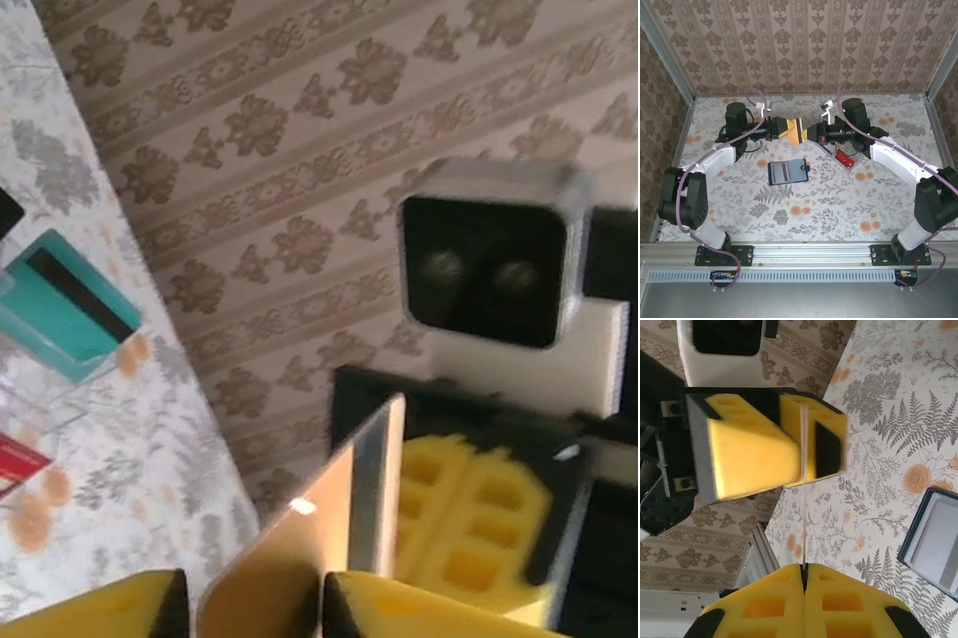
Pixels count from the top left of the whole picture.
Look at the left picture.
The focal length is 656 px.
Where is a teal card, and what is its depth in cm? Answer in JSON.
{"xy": [56, 313], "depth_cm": 35.0}
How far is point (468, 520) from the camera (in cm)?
14.5
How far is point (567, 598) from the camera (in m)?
0.176
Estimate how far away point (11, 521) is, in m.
0.399
